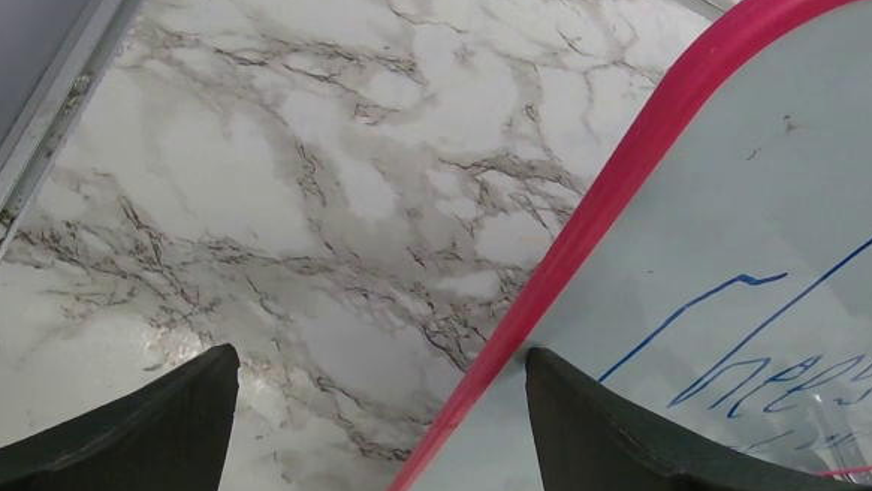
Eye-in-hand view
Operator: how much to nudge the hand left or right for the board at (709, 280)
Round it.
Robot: 3 inches to the right
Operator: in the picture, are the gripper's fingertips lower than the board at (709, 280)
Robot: yes
